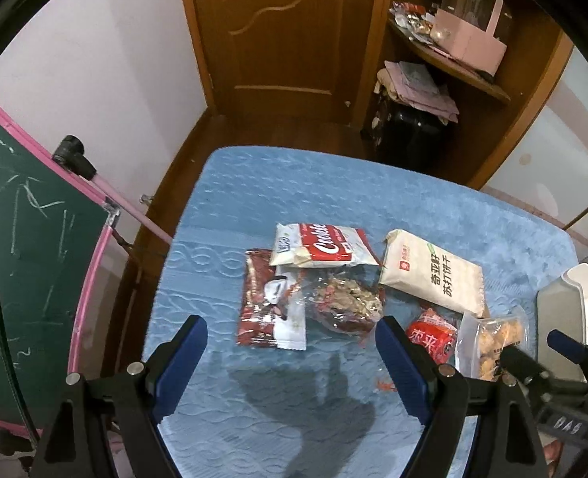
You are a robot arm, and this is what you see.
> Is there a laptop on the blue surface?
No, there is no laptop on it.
> How far do you reckon the blue mat at 290,190 is from pixel 199,124? In millimeters, please. Digits only.
1258
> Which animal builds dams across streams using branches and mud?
A beaver
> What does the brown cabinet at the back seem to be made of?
Wood
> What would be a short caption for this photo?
Snack packets on a blue cloth
